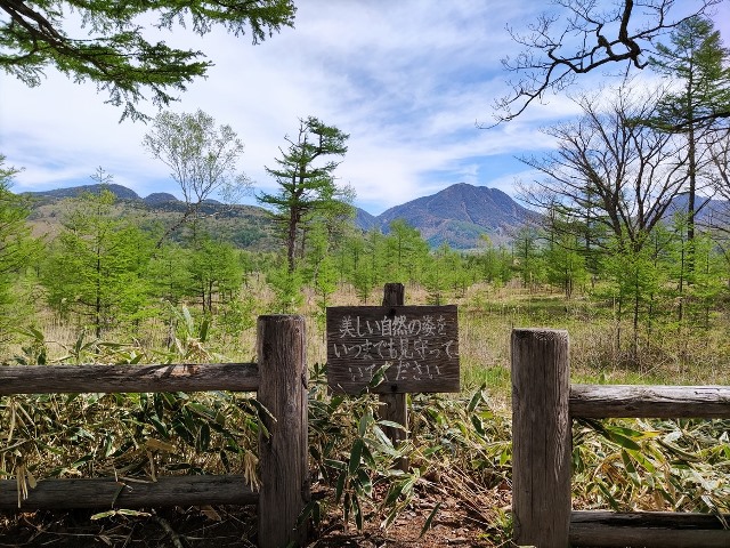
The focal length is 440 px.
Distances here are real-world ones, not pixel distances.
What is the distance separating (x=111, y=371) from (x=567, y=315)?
12.0 meters

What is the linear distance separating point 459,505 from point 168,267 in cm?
1152

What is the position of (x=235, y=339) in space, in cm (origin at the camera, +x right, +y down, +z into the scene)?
(-205, 104, 703)

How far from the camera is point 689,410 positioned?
1744 millimetres

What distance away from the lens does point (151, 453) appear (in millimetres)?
2104

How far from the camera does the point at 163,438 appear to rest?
7.73 feet

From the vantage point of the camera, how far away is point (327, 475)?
235 centimetres

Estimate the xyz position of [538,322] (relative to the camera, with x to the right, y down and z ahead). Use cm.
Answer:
(470, 131, 1202)

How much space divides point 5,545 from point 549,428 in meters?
2.47

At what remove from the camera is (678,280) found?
902 centimetres

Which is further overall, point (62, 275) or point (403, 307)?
point (62, 275)

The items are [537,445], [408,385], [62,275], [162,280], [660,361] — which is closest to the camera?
[537,445]

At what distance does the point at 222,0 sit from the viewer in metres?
5.94

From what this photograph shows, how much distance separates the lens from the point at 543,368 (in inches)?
68.7

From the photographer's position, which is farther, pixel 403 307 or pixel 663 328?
pixel 663 328

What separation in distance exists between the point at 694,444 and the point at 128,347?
3.45 m

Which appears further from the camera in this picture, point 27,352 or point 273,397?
point 27,352

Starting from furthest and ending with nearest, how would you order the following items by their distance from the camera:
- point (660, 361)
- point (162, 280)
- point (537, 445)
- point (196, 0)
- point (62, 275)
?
point (162, 280)
point (62, 275)
point (660, 361)
point (196, 0)
point (537, 445)

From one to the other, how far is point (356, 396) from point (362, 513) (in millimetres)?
612

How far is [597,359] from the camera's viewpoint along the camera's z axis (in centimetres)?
761

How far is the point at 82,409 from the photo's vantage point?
8.00 ft

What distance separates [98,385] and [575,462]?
2340 millimetres

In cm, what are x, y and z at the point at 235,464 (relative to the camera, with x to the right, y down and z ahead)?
(-73, 108, 252)
